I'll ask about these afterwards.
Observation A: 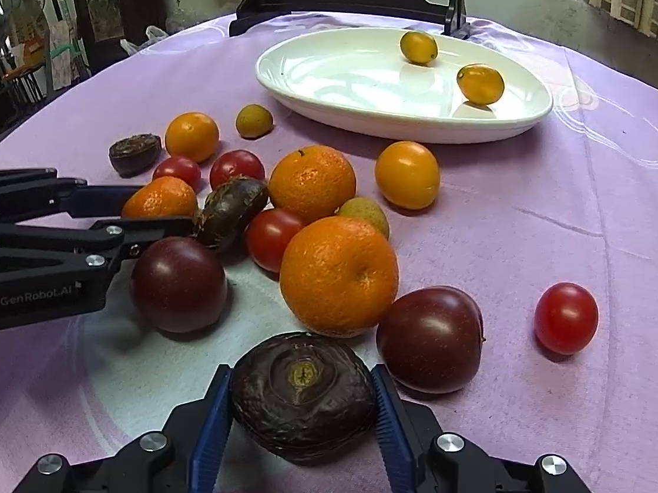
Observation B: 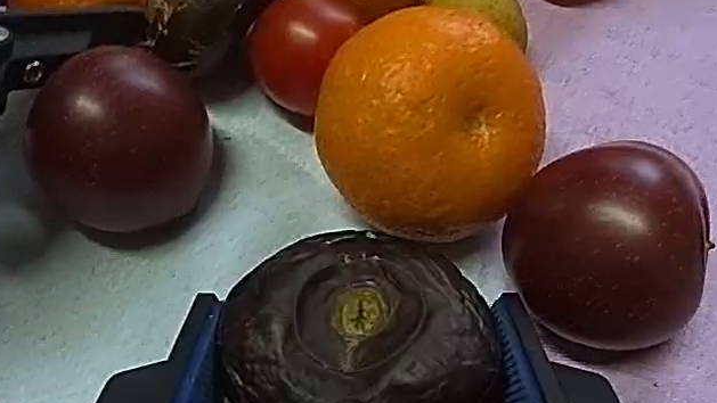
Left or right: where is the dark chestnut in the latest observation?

right

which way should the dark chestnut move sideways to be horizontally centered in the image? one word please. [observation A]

left

